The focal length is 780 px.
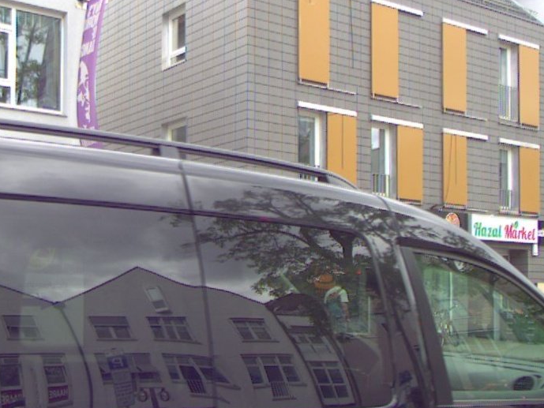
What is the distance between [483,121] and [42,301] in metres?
22.6

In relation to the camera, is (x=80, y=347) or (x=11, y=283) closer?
(x=11, y=283)

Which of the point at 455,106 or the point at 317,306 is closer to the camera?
the point at 317,306

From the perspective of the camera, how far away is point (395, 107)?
21.0 meters

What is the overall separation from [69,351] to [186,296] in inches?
23.8

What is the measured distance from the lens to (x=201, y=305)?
2.47 meters

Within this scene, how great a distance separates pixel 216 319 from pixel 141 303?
0.98 feet

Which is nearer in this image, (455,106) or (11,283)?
(11,283)

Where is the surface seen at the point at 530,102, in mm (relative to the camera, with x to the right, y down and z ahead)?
(7200, -2704, 24816)

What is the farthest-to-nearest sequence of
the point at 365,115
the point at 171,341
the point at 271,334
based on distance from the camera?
the point at 365,115
the point at 171,341
the point at 271,334

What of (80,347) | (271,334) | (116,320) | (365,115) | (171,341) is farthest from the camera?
(365,115)

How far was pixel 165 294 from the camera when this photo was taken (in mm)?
2523

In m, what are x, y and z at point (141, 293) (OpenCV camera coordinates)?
(-0.50, 0.33, 2.93)

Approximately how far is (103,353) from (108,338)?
70mm

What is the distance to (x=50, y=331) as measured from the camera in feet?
9.47

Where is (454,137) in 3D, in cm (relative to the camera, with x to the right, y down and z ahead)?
(467, -163, 2236)

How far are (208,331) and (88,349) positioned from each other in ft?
1.77

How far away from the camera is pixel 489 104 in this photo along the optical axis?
23.6m

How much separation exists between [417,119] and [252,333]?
19.6 meters

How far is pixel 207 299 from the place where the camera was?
8.06ft

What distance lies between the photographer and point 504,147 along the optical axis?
2436 cm

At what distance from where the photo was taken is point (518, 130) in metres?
24.5

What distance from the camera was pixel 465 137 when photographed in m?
22.7
